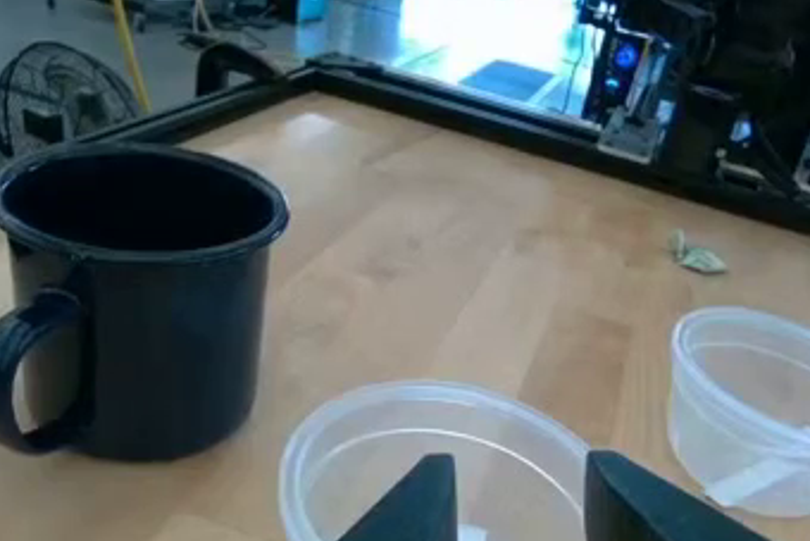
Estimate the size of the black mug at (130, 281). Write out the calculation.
Actual size ~ 12.6 cm
Opposite edges: (113, 457), (143, 147)
Size in pixels = sqrt((143 - 113)**2 + (457 - 147)**2) = 311 px
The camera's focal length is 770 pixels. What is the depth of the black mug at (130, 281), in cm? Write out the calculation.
Depth = focal length * actual size / size in pixels = 770 * 12.6 / 311 = 31.2 cm
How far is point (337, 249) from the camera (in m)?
0.48
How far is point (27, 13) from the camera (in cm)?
411.8
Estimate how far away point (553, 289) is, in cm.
48.9
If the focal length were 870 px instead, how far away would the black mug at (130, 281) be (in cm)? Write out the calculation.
Depth = focal length * actual size / size in pixels = 870 * 12.6 / 311 = 35.2 cm
